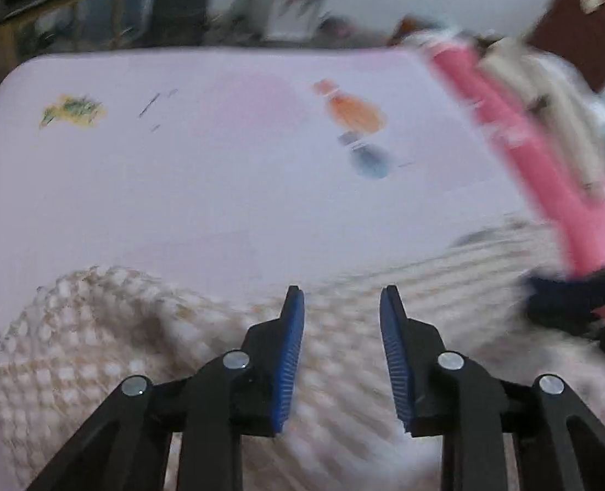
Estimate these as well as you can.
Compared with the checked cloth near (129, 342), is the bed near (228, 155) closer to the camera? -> Nope
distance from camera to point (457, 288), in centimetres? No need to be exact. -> 22 cm
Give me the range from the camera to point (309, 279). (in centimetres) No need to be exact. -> 23 cm
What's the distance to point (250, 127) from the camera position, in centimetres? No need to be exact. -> 29 cm
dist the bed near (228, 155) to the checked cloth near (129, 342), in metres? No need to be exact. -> 0.17 m
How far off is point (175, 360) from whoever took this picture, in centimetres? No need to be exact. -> 15 cm
